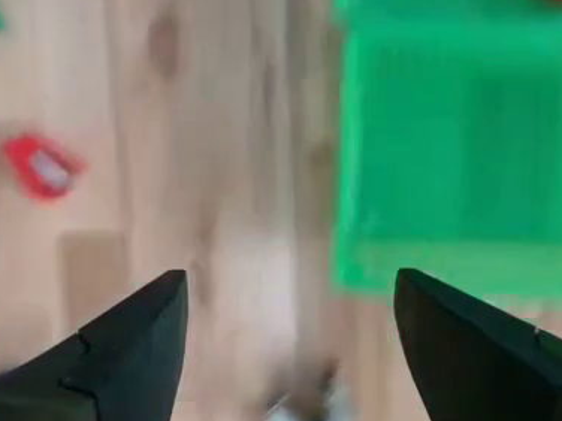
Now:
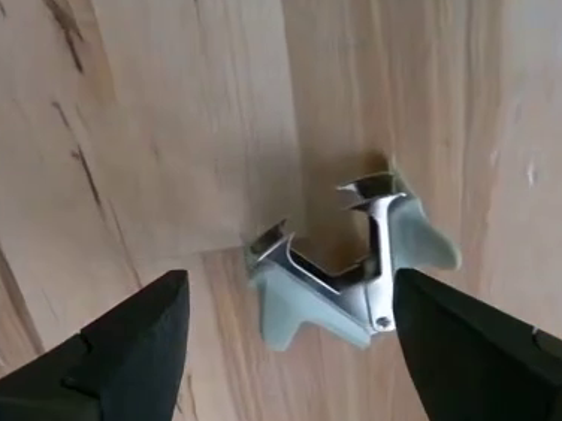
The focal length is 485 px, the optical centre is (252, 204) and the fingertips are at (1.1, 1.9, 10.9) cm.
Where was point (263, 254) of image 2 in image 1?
[274, 409]
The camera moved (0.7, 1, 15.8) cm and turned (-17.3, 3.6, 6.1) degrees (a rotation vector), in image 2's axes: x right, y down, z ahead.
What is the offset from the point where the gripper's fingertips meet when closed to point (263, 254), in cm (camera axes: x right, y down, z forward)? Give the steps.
Match in image 1: (274, 409)
Lens distortion: too large to triangulate
Depth ≈ 13.2 cm
Right of the camera = (x - centre x) * depth / focal length = (263 - 252) * 13.2 / 485 = 0.3 cm
Down from the camera = (y - centre y) * depth / focal length = (254 - 204) * 13.2 / 485 = 1.4 cm
From the fingertips = (right, down, depth) - fingertips = (0.3, 1.4, 13.2) - (1.1, 1.9, 10.9) = (-0.8, -0.5, 2.3) cm
Is that point where the fingertips would close? no
